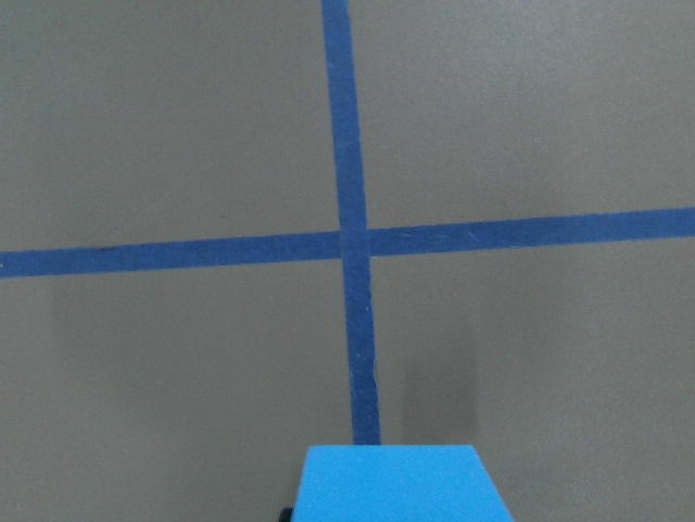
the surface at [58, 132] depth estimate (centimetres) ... 19.2
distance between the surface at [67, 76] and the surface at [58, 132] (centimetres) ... 2.2
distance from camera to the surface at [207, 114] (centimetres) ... 18.7
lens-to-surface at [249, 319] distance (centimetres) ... 18.6
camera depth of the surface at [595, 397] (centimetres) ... 17.6
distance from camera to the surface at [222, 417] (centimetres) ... 18.6
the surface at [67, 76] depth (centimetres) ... 19.2
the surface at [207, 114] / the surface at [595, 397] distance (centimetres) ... 17.4
